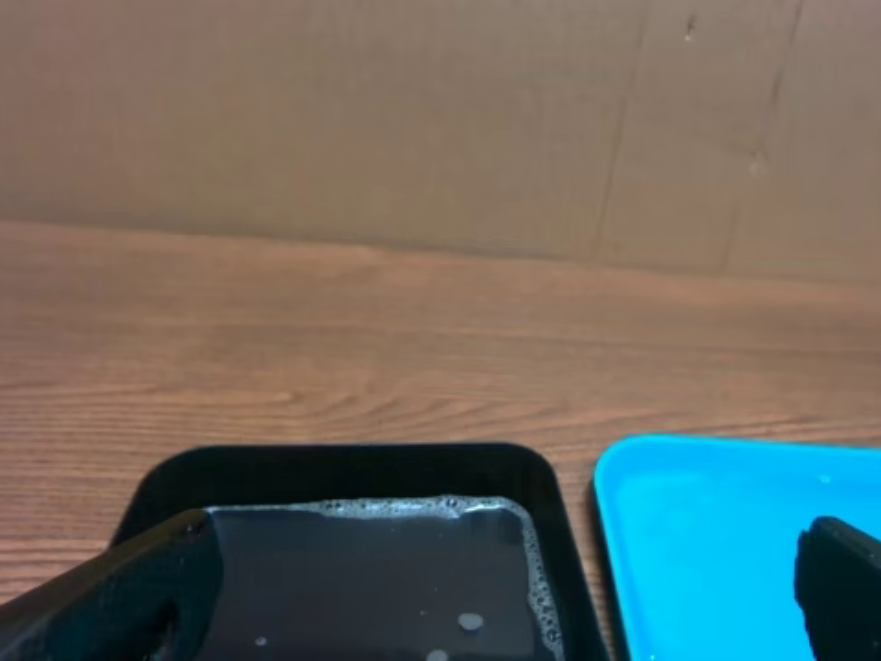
[request] Find: distance between gripper tips and the blue plate @ (x=711, y=502). I need it in millimeters. Answer in JSON.
[reply] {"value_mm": 281}
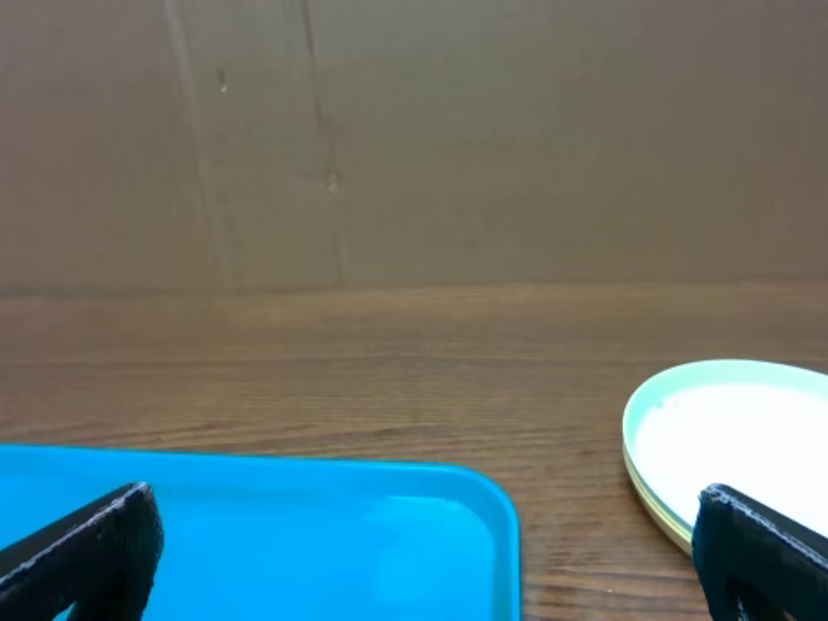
[request] Find: distance between gripper tips and the blue plate @ (x=309, y=537). I need it in millimeters. Answer in JSON.
[reply] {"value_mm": 255}
